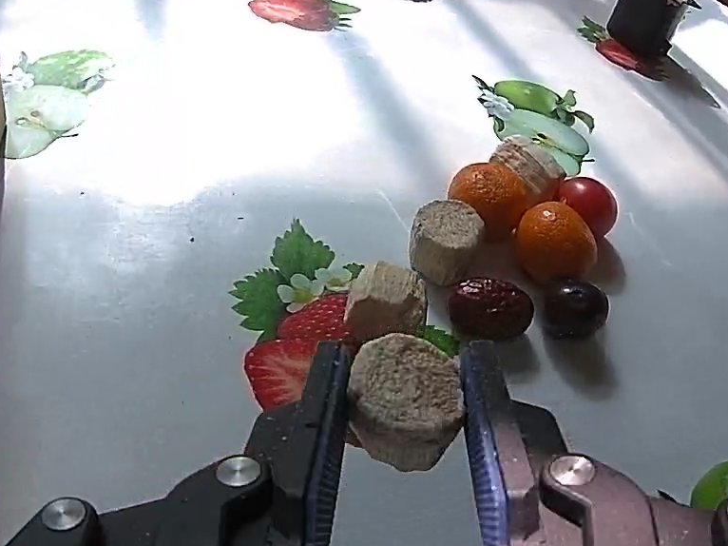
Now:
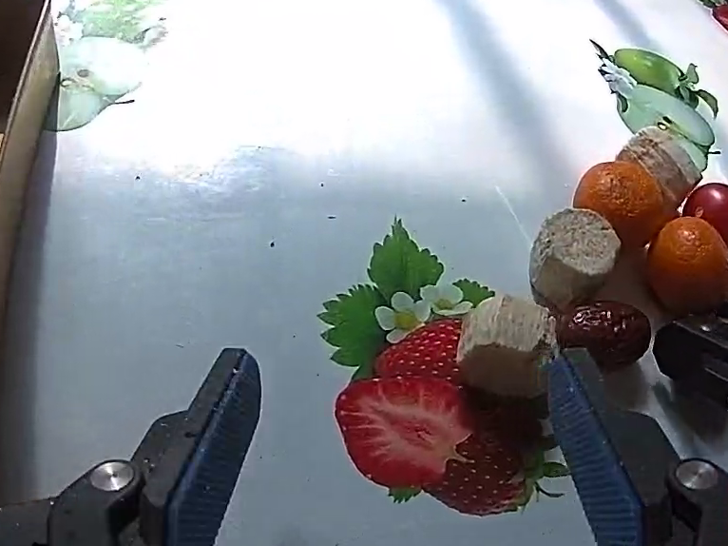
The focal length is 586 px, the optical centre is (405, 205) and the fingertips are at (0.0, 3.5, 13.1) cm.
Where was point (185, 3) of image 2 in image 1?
[122, 58]
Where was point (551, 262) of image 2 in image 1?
[423, 241]
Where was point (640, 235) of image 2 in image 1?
[507, 221]
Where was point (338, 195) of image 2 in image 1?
[246, 201]
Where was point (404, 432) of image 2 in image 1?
[302, 381]
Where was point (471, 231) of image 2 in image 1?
[359, 226]
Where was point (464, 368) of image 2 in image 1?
[350, 327]
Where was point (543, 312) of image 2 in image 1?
[413, 275]
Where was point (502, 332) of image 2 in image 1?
[376, 289]
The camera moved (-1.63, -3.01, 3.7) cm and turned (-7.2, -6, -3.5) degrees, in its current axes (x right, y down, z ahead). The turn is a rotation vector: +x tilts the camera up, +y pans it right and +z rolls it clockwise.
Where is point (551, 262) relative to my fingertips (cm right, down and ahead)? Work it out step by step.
Match in image 1: (423, 241)
Lens distortion: small
Without the rotation = (423, 241) rotated by (7.2, 6, 3.5) degrees = (485, 170)
Parallax in y = 170 − 262 = -92 px
Pixels from centre = 170 − 205 = -35 px
Depth = (focal length × move down − pixels from centre × move ahead) ÷ parallax = (586 × (-3.01) − (-35) × 3.7) ÷ (-92) = (-1763.86 − (-129.5)) ÷ (-92) = -1634.36 ÷ (-92) = 17.8 cm
Right of the camera = (x − centre x) × depth ÷ focal length = (551 − 405) × 17.8 ÷ 586 = 4.4 cm
Down from the camera = (y − centre y) × depth ÷ focal length = (262 − 205) × 17.8 ÷ 586 = 1.7 cm
From the fingertips = (right, down, depth) − fingertips = (4.4, 1.7, 17.8) − (0.0, 3.5, 13.1) = (4.4, -1.8, 4.7) cm
Between the fingers? no
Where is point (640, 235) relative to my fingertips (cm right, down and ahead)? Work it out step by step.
Match in image 1: (507, 221)
Lens distortion: small
Without the rotation = (507, 221) rotated by (7.2, 6, 3.5) degrees = (573, 155)
Parallax in y = 155 − 235 = -80 px
Pixels from centre = 155 − 205 = -50 px
Depth = (focal length × move down − pixels from centre × move ahead) ÷ parallax = (586 × (-3.01) − (-50) × 3.7) ÷ (-80) = (-1763.86 − (-185)) ÷ (-80) = -1578.86 ÷ (-80) = 19.7 cm
Right of the camera ≈ 8.4 cm
Down from the camera ≈ 1.1 cm
From the fingertips = (right, down, depth) − fingertips = (8.4, 1.1, 19.7) − (0.0, 3.5, 13.1) = (8.4, -2.4, 6.6) cm
Between the fingers? no
